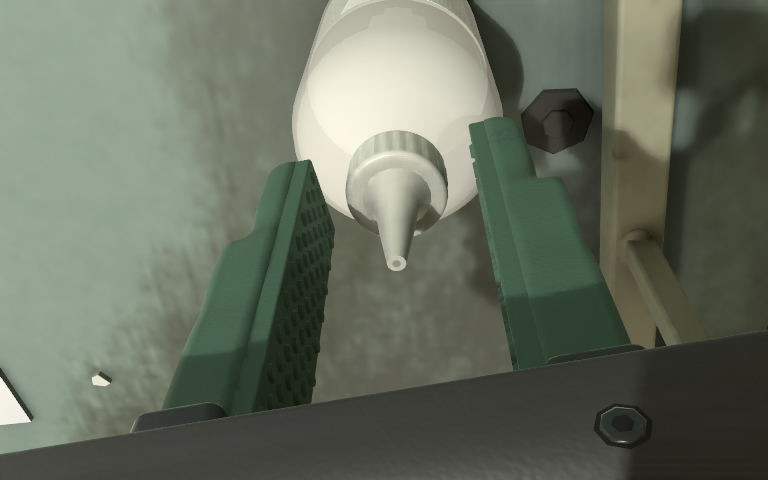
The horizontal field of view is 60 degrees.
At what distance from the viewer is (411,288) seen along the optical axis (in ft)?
0.979

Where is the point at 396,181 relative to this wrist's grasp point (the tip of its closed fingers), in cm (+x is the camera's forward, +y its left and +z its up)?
(-1.1, 0.1, -0.2)

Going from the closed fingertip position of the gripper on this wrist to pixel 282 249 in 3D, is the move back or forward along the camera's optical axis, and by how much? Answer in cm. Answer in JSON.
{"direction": "back", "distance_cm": 3.2}

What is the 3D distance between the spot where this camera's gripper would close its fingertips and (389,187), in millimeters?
12

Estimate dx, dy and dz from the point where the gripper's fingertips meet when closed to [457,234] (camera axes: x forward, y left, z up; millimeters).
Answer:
(130, -28, -12)

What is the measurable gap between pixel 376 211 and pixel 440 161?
0.065ft

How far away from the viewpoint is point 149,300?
305 millimetres

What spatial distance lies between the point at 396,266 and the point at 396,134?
0.035m

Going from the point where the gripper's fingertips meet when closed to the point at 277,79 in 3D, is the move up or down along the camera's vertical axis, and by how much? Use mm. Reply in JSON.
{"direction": "up", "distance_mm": 45}

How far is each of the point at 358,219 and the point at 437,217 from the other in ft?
0.058

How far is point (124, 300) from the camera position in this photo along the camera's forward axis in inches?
12.03

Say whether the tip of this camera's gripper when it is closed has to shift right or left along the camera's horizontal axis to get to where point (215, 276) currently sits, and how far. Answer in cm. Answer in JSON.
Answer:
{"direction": "left", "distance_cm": 3.3}

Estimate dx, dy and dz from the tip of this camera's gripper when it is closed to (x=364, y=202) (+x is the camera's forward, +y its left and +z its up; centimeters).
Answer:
(-0.5, 0.8, -0.6)

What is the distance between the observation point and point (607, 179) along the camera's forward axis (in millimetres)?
239

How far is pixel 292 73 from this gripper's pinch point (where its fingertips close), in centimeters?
10.9

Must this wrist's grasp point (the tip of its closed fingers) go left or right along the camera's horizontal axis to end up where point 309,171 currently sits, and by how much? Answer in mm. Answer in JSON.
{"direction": "left", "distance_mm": 19}

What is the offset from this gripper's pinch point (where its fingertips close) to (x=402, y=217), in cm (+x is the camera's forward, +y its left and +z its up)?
(-1.8, 0.0, -0.9)

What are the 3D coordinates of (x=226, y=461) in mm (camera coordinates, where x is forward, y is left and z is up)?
(65, 15, -22)

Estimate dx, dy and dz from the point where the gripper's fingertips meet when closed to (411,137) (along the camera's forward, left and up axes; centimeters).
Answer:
(-0.6, -0.3, 0.9)

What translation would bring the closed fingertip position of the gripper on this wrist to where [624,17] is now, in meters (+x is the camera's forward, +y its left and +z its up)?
(0.047, -0.068, 0.052)
